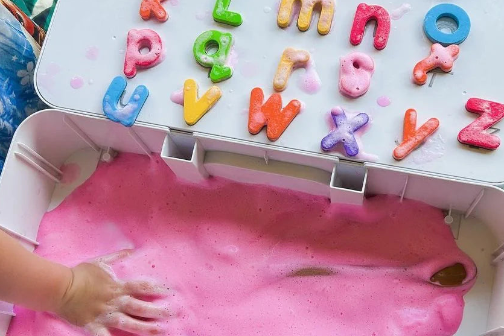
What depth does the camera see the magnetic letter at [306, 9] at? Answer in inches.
33.7 inches
